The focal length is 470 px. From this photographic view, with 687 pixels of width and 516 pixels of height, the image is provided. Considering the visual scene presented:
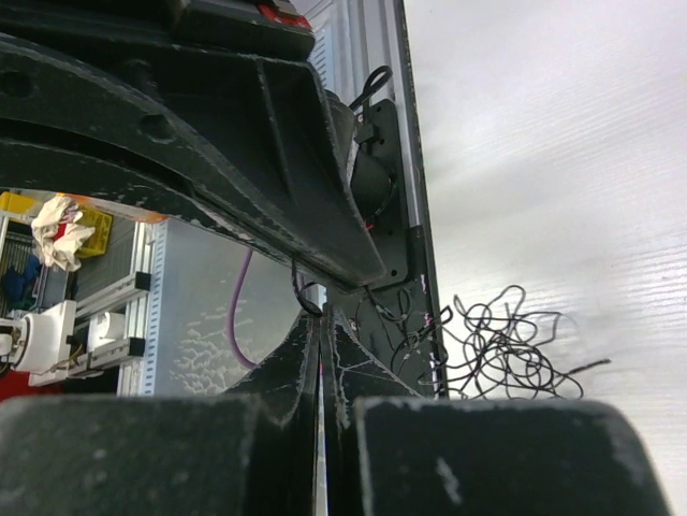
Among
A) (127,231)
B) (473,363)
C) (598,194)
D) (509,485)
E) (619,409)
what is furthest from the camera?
(127,231)

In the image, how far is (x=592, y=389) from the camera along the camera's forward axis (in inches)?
12.19

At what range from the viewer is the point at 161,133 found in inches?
4.85

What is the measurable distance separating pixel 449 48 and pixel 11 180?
42.4cm

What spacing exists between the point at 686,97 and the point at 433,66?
221mm

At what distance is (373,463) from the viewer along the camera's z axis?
0.032 metres

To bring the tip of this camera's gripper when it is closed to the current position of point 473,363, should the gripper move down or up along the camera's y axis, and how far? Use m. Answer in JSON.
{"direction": "down", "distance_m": 0.066}

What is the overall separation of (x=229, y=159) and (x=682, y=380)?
293 millimetres

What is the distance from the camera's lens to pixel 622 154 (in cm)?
33.1

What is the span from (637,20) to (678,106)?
7.9cm

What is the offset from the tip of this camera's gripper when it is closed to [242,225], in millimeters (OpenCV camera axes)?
(-24, -27, -8)

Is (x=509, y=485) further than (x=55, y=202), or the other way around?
(x=55, y=202)

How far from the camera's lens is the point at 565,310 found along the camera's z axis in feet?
1.090

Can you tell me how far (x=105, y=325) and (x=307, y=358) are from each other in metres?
0.825

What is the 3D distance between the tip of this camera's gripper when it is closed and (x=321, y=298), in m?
0.339

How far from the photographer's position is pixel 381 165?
1.471 feet

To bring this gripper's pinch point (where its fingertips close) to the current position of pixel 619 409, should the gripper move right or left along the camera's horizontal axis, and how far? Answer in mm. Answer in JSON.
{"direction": "right", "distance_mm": 182}

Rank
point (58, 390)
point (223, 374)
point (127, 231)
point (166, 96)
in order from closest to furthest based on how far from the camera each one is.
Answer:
point (166, 96), point (223, 374), point (58, 390), point (127, 231)

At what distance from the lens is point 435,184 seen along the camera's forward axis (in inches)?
16.91

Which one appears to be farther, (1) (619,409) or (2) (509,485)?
(1) (619,409)

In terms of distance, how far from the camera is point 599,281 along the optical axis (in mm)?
321

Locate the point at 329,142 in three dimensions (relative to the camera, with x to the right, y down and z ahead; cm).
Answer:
(-0.5, -4.0, 16.0)

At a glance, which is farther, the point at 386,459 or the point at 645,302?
the point at 645,302

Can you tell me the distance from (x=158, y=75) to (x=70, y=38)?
0.081 ft

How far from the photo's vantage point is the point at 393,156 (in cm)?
46.0

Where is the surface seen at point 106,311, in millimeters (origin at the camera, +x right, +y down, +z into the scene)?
(-425, 96, 812)

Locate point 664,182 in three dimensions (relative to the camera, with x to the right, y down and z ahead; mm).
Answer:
(210, -49, 310)
